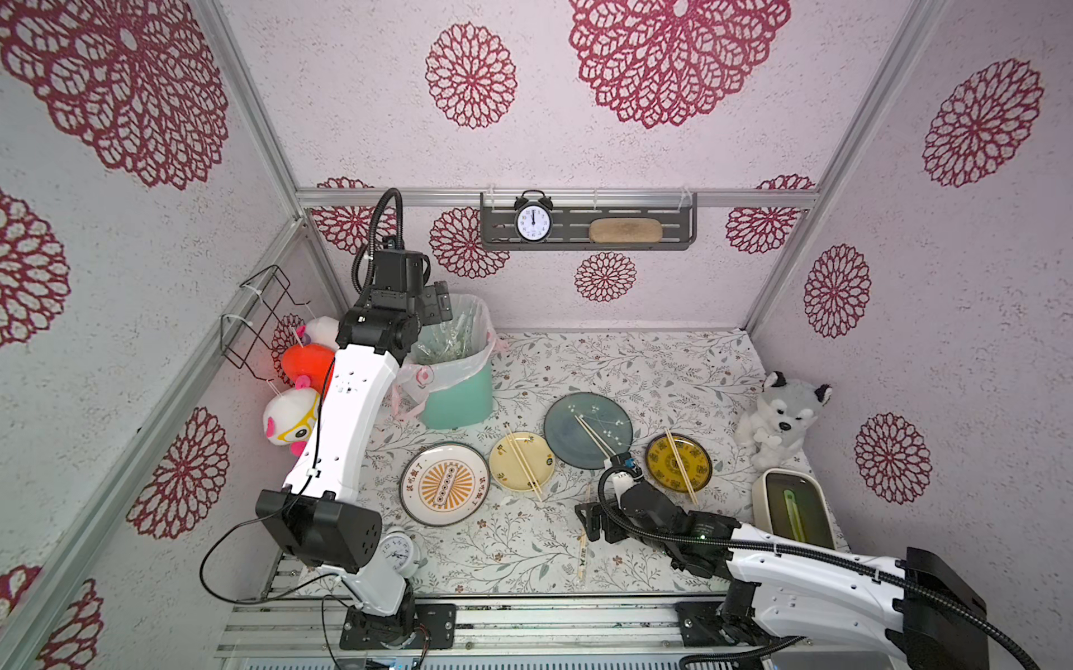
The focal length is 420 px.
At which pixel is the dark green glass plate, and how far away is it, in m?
(567, 440), 0.995 m
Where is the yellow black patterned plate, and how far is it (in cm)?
(661, 464), 96.3 cm
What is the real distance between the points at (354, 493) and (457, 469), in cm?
49.9
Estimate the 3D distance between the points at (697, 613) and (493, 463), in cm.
50.2
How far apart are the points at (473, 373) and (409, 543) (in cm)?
35.5
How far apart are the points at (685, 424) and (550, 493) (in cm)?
39.0
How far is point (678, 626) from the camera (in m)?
0.761
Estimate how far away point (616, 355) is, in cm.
119.0
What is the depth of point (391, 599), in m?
0.629
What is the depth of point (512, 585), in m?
0.804
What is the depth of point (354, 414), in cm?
46.7
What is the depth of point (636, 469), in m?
0.708
